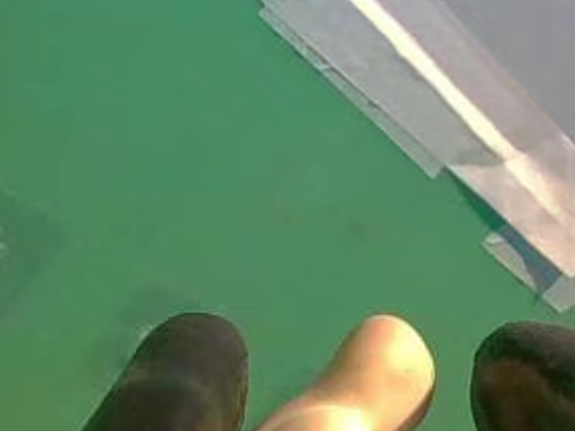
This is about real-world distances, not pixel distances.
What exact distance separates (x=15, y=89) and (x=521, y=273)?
0.806 ft

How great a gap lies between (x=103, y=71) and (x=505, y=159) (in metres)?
0.180

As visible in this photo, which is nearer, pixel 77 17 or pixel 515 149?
pixel 77 17

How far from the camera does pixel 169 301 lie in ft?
1.101

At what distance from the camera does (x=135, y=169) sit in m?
0.308

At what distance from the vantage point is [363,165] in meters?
0.340

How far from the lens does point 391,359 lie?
3.59 inches

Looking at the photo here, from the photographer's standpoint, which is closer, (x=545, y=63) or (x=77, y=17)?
(x=77, y=17)

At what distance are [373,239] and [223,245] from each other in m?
0.068

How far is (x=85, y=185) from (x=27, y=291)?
4.9 centimetres

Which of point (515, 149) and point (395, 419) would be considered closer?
point (395, 419)

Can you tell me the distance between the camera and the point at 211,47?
29.9cm

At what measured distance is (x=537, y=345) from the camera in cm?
8.6

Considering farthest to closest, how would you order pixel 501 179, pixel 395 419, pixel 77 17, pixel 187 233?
pixel 501 179 → pixel 187 233 → pixel 77 17 → pixel 395 419

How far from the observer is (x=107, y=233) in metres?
0.314

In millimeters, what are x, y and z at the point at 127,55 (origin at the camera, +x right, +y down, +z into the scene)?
(-56, -55, 290)

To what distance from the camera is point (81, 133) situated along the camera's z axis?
0.969ft

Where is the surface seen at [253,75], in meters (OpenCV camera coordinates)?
(-0.013, -0.052, 0.309)

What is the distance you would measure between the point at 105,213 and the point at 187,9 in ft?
0.268

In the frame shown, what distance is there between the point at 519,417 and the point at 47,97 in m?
0.237

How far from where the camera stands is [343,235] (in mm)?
350

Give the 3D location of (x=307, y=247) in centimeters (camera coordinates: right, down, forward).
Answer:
(0.8, 1.4, 34.7)

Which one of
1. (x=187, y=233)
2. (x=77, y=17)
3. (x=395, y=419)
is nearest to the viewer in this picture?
(x=395, y=419)
